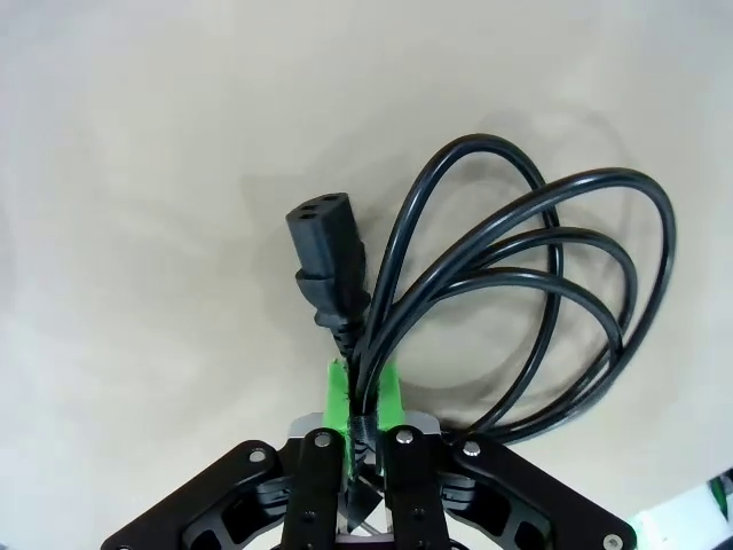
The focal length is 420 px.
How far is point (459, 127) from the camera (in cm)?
13.6
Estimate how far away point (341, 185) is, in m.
0.14
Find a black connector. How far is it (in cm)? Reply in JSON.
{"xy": [329, 246], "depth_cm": 12.0}
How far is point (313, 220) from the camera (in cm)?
11.6
